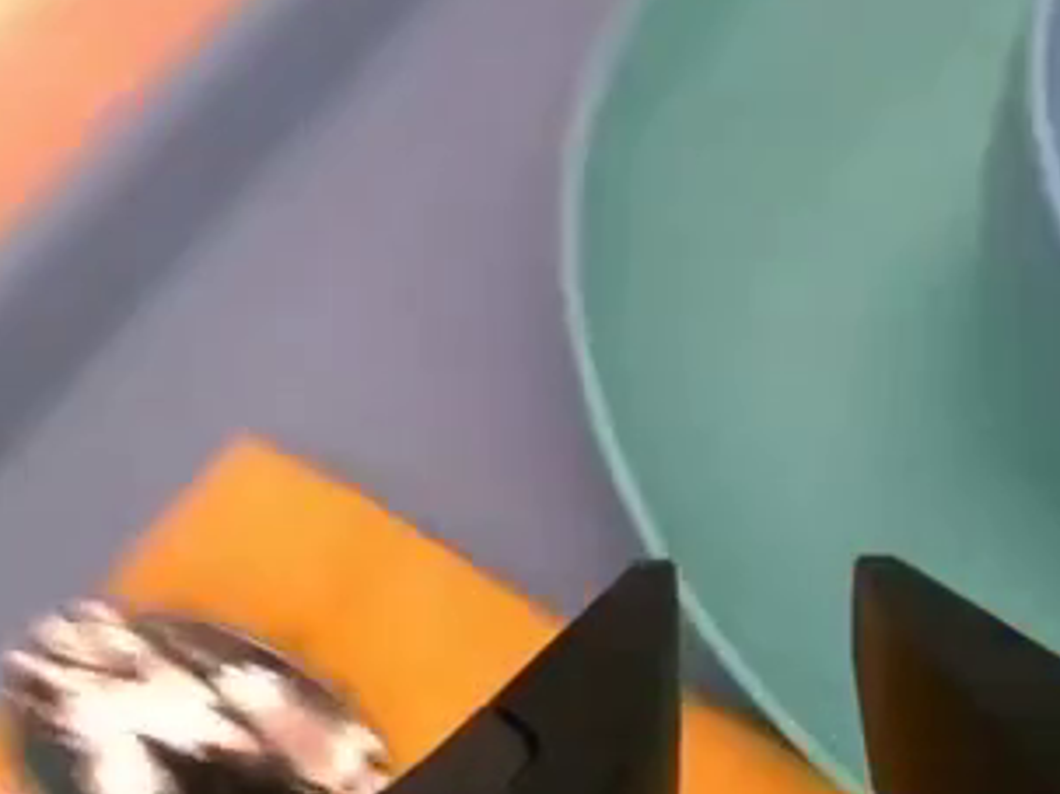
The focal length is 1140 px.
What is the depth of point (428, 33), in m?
0.26
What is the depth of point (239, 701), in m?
0.18
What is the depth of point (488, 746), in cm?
6.9
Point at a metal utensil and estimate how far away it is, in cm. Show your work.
Pixel: (187, 729)
Opposite edges: (12, 724), (365, 724)
Apparent size = 365 - 12 = 353 px
True size: about 5.5 cm
Depth = focal length * true size / apparent size = 1140 * 5.5 / 353 = 17.8 cm
